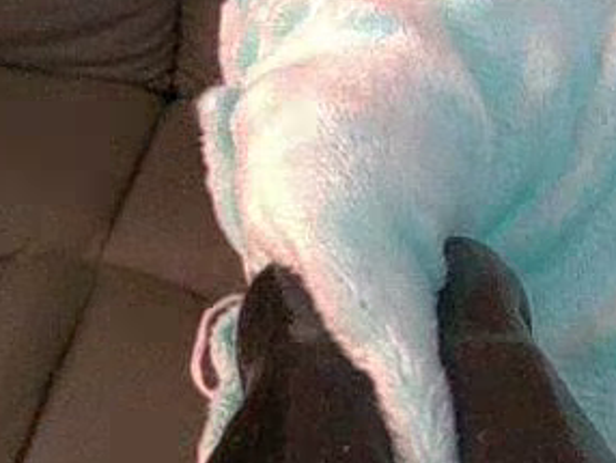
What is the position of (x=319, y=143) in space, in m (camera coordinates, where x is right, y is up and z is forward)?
(0.001, 0.008, 0.083)

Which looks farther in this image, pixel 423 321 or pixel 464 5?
pixel 464 5

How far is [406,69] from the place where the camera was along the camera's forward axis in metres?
0.099

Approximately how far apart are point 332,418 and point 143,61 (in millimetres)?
843

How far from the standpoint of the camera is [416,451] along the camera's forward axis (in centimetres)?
6.4

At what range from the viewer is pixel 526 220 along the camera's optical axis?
118 mm

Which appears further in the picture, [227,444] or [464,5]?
[464,5]

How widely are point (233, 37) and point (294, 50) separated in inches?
0.97

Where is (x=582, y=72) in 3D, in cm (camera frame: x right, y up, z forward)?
(4.0, 2.3, 12.4)

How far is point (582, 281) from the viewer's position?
0.388ft

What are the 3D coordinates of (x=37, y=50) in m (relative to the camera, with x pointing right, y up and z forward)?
(-0.260, 0.174, 0.841)

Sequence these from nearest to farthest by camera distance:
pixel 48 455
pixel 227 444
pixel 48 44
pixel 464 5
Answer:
pixel 227 444 → pixel 464 5 → pixel 48 455 → pixel 48 44

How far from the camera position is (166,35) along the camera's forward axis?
0.876m

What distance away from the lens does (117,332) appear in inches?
22.91

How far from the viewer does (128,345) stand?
22.61 inches

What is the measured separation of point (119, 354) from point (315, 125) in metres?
0.504

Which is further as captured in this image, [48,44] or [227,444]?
[48,44]

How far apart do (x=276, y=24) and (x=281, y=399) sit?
0.061m

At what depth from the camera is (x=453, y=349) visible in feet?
0.232

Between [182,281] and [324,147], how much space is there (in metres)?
0.572

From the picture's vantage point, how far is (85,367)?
0.551m

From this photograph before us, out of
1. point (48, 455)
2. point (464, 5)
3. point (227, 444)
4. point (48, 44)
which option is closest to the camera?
point (227, 444)
